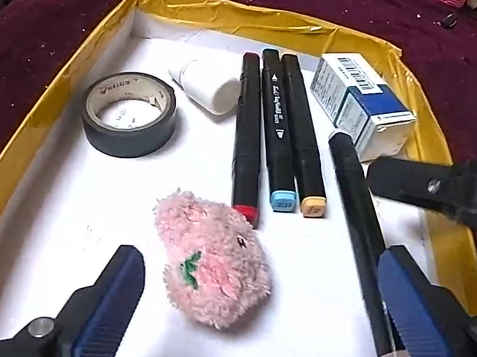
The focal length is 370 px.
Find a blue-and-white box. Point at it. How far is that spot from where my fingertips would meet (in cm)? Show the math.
Where the fingertips would meet: at (262, 248), depth ≈ 13.1 cm
Blue-and-white box: at (356, 99), depth ≈ 22.8 cm
Forward = object depth − fingertip depth = 22.8 − 13.1 = 9.7 cm
Right of the fingertips ≈ 5.9 cm
Down from the fingertips ≈ -6.7 cm
Total distance = √(forward² + right² + down²) = √(9.7² + 5.9² + (-6.7)²) = 13.2 cm
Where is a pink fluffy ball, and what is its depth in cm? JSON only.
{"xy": [215, 274], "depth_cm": 13.3}
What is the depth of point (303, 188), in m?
0.20
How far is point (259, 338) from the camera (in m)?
0.15
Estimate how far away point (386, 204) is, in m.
0.22
